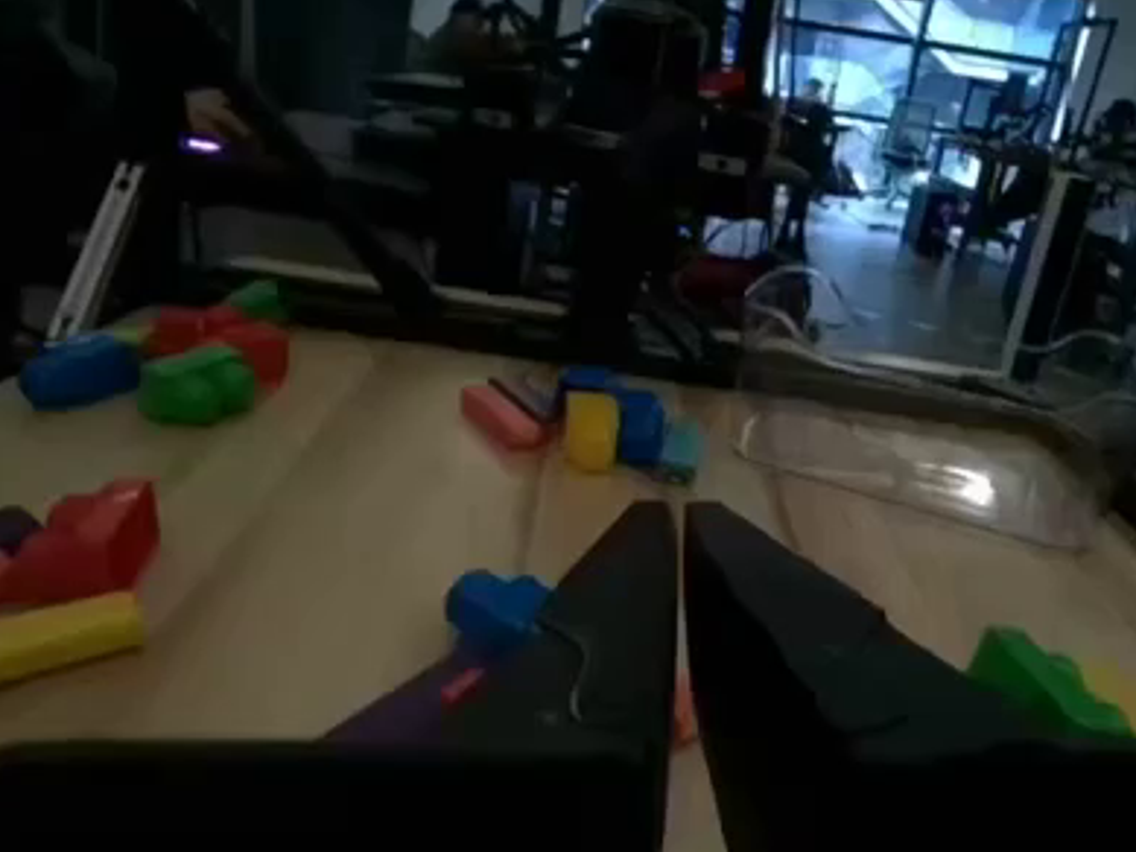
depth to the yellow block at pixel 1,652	13.0 in
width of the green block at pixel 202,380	1.8 in
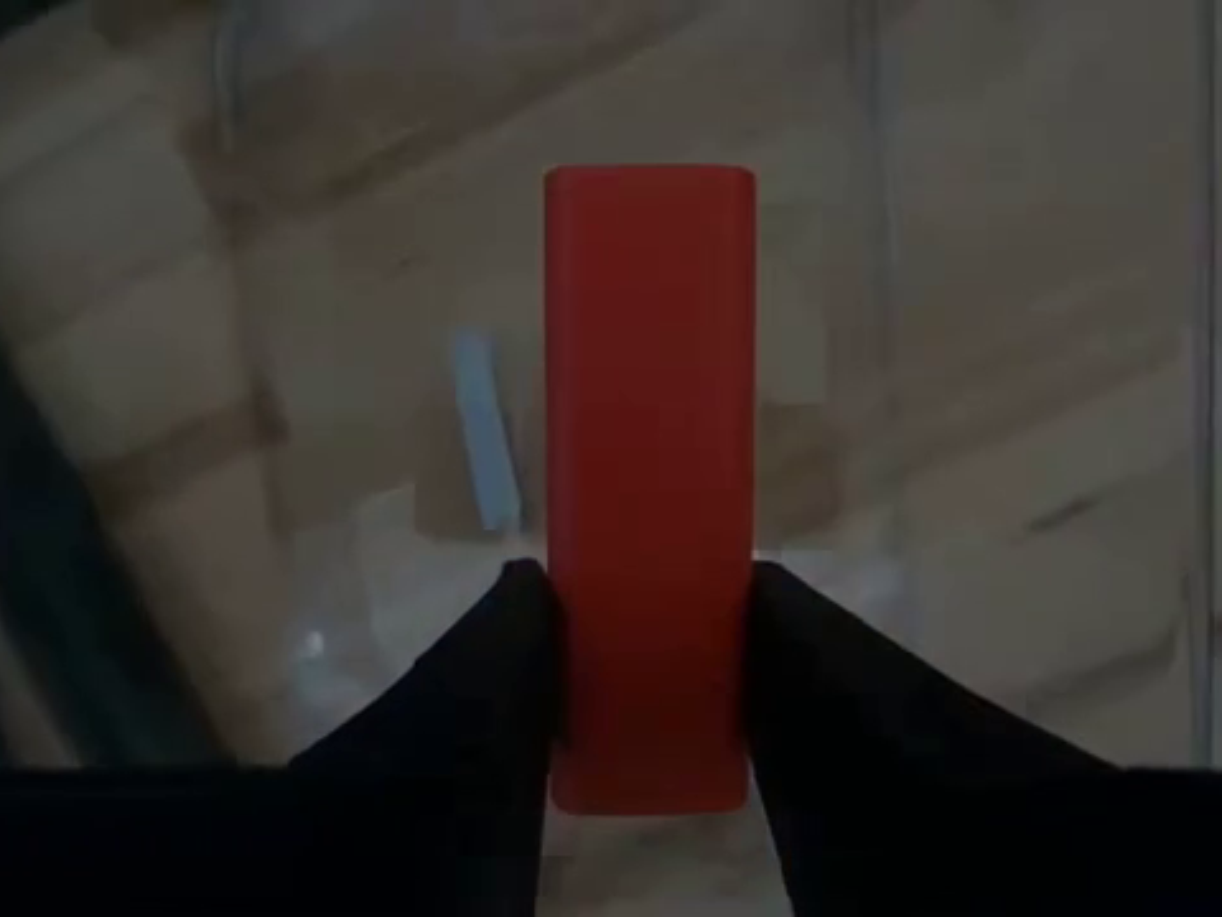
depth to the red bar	3.6 in
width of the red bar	0.9 in
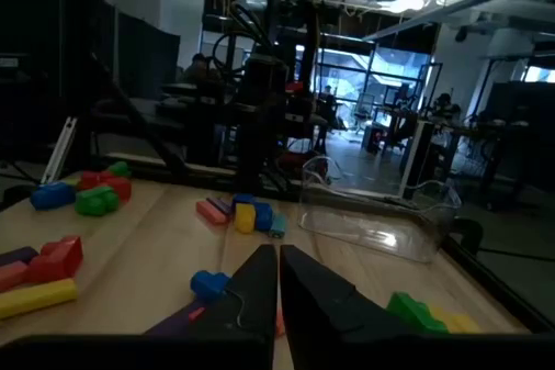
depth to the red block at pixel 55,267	14.5 in
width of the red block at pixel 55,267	2.2 in
